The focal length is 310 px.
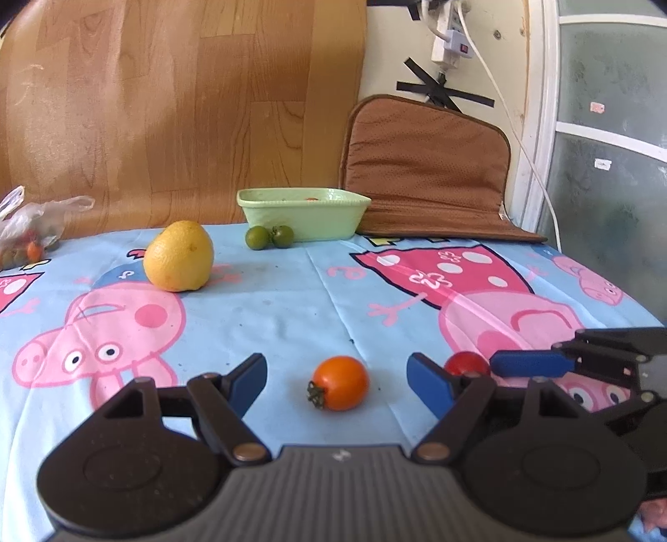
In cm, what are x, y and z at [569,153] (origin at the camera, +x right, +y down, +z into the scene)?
(47.4, -27.6, 47.2)

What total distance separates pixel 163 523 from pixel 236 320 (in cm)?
19.3

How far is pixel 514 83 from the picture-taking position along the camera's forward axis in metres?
0.507

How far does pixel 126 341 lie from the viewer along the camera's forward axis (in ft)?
0.597

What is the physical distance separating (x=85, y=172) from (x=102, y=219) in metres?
0.100

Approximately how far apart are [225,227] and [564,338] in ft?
1.446

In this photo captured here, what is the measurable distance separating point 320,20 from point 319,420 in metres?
0.533

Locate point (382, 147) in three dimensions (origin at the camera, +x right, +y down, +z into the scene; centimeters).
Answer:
(7.0, -24.1, 49.7)

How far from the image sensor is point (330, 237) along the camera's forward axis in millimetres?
396

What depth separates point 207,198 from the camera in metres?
0.475

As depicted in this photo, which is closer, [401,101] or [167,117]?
[167,117]

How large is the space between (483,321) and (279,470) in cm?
22.9

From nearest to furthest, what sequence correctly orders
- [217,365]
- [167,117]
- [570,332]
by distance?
[217,365] < [570,332] < [167,117]

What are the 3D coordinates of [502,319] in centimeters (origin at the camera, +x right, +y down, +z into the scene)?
(13.8, 2.9, 24.1)

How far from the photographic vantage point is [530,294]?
0.287m

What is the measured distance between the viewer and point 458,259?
0.363 m

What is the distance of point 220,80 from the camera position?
37.5cm

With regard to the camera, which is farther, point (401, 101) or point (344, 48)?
point (401, 101)

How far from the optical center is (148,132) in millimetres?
385

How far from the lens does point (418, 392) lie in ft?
0.434

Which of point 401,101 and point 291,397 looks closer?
point 291,397

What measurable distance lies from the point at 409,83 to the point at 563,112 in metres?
0.348

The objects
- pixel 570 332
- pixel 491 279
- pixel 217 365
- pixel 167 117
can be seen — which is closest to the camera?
pixel 217 365
